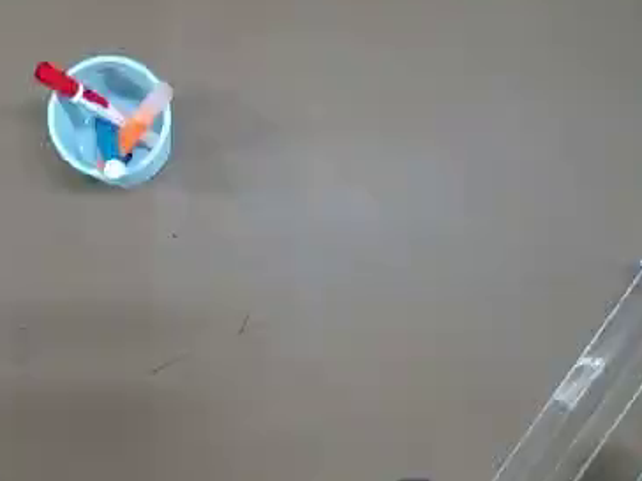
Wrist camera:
How far is point 517,231 from me, looking through this camera (cm)? Format: JSON
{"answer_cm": 63.1}
How far back from the lens is point 373,215 (cm)? Format: JSON
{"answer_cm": 61.3}
Point 517,231 from point 387,275, distance (cm)? Format: JSON
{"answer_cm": 12.4}
Estimate the camera's range to point 567,240. Use cm. Format: JSON
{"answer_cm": 63.7}
Are the camera and point 11,307 separated by more than 20 cm? Format: JSON
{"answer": true}
